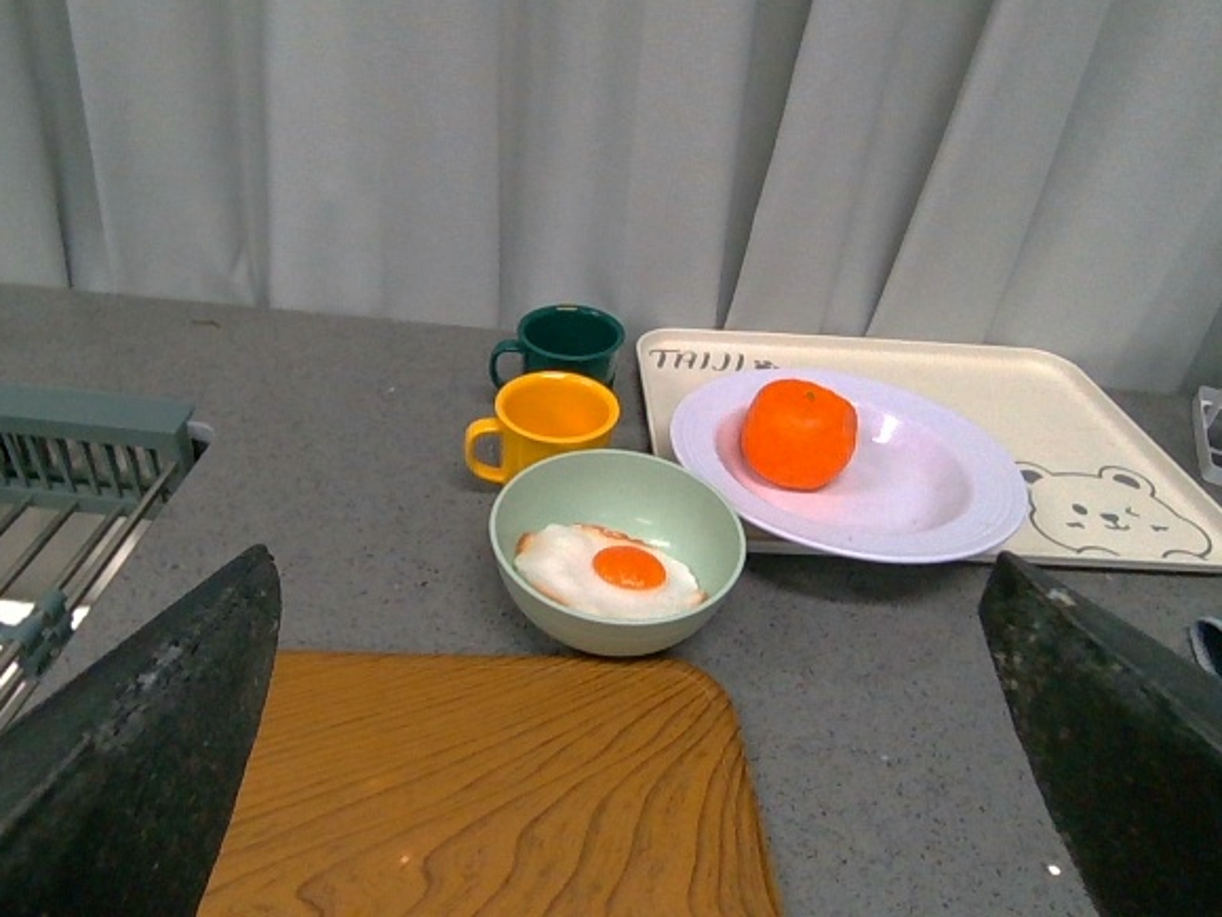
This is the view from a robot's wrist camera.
Query: How wide must the gripper open to fit around the orange at [797, 437]? Measure in mm.
Result: Approximately 72 mm.
Query: What's the straight distance from the plate at [930, 490] over to the orange at [797, 437]? Measure in mm.
Result: Approximately 114 mm.
